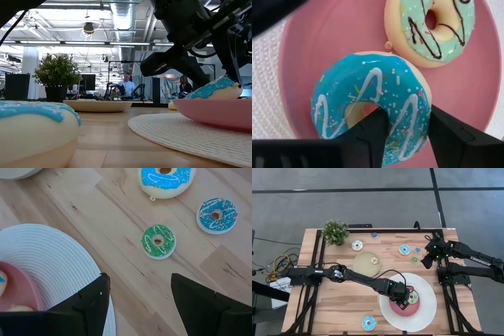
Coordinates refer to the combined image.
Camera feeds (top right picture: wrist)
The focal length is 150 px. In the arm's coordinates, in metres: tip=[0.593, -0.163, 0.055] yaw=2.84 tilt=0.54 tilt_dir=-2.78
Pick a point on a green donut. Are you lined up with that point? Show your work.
Green donut: at (437, 28)
Where the gripper would land: (385, 104)
Error right in the image ≈ 0.034 m
Error up in the image ≈ 0.067 m
Image right, in the arm's axes = (cos(yaw), sin(yaw)) = (cos(2.84), sin(2.84)) = (-0.955, 0.297)
Image up, in the arm's axes = (-sin(yaw), cos(yaw)) = (-0.297, -0.955)
Move = error right × image right + error up × image up = 0.034 × (-0.955, 0.297) + 0.067 × (-0.297, -0.955) = (-0.052, -0.054) m
New position = tip + move = (0.593, -0.163) + (-0.052, -0.054) = (0.541, -0.217) m
Distance to move = √((-0.052)² + (-0.054)²) = 0.075 m
Lined up (within 0.02 m)? 0.075 ≥ 0.02, so no
